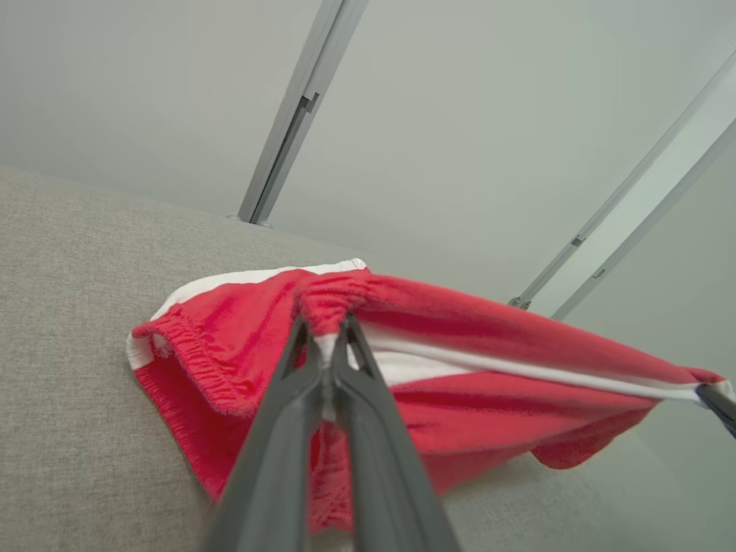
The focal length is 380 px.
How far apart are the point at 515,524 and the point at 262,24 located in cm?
65.2

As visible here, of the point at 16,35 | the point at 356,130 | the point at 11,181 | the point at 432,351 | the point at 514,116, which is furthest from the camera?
the point at 514,116

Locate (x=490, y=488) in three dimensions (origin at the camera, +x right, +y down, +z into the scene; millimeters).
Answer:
(84, 148, 273)

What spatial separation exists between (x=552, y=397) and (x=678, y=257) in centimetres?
109.3

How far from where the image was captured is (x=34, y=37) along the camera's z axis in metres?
0.419

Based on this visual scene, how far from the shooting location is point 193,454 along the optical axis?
16.9 centimetres

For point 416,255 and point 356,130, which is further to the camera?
point 416,255

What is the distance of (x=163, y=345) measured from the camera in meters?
0.193

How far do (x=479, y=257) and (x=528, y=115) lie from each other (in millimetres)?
395

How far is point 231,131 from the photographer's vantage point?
610mm

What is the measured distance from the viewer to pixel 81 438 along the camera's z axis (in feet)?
0.503

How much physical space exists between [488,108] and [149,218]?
0.719 m

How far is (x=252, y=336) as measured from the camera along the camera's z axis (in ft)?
0.664

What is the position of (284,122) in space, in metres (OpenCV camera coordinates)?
(-0.146, -0.267, 0.643)

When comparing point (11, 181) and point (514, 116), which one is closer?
point (11, 181)

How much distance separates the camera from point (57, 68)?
451mm

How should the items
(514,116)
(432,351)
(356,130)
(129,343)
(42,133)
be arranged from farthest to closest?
(514,116)
(356,130)
(42,133)
(129,343)
(432,351)

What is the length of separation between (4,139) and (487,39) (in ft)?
2.648

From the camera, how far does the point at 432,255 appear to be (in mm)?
1025

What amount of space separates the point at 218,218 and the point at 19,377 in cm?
26.3

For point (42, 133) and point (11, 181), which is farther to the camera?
point (42, 133)

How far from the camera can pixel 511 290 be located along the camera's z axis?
128.2cm

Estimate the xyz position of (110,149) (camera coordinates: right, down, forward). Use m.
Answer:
(-0.396, -0.195, 0.542)
